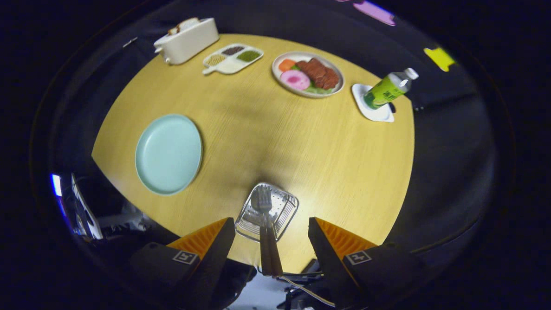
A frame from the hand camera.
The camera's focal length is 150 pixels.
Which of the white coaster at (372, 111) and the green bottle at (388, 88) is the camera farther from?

The white coaster.

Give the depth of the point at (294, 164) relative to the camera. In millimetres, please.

320 mm.

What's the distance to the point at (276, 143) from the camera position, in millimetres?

329 mm.

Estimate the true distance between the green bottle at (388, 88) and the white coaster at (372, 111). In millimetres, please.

115 mm.

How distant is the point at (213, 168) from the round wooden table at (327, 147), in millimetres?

257 mm.

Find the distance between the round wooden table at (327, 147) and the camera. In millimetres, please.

329 mm.

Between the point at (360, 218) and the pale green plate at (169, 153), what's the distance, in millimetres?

502 mm.

